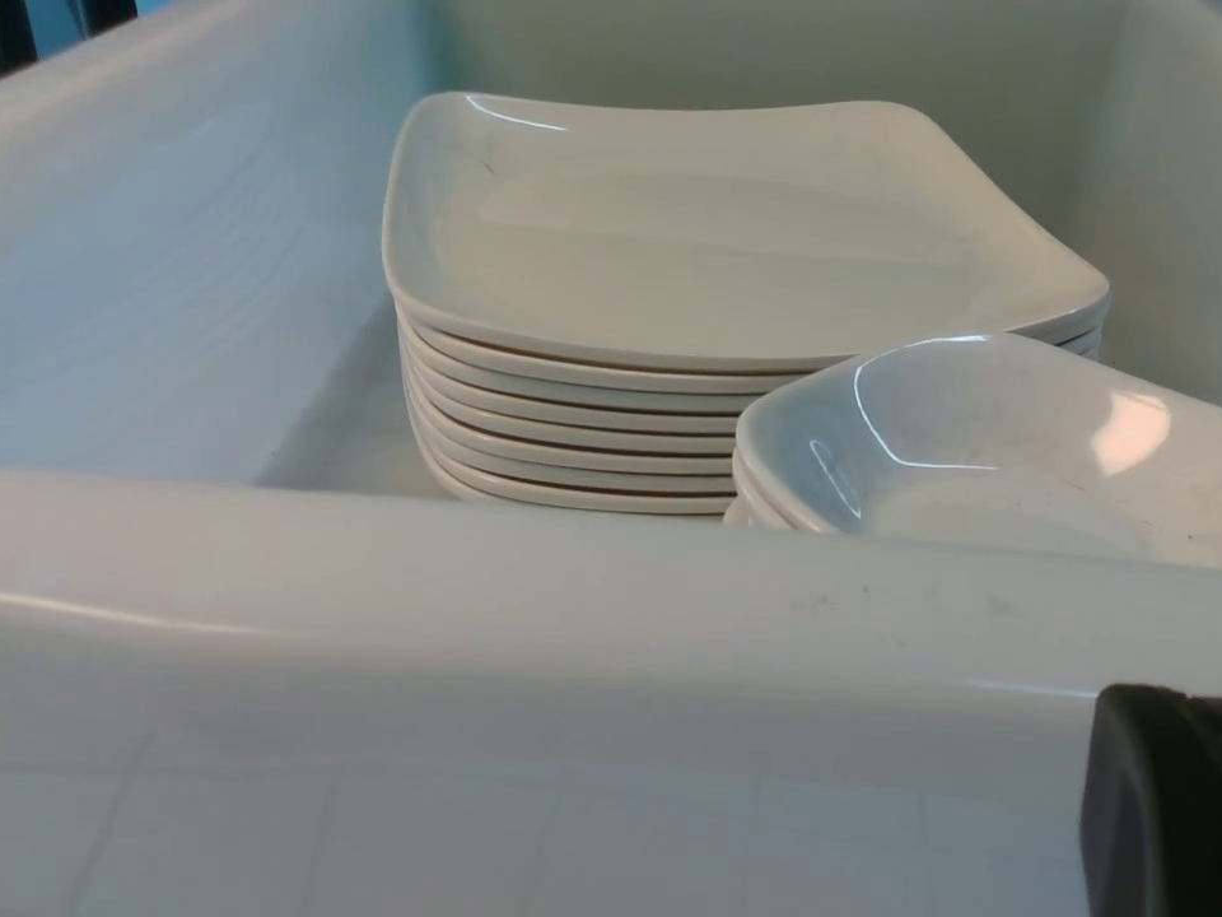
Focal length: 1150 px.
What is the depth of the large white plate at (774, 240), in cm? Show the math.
Real size ≈ 24.1 cm
Edge pixels: (383, 227), (1059, 242)
Size in the image = sqrt((1059 - 383)^2 + (242 - 227)^2) = 676 px
Distance from the camera = focal length * real size / size in the image = 1150 * 24.1 / 676 = 41.0 cm
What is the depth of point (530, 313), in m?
0.38
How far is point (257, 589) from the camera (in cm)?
13.5
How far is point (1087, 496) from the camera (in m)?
0.29
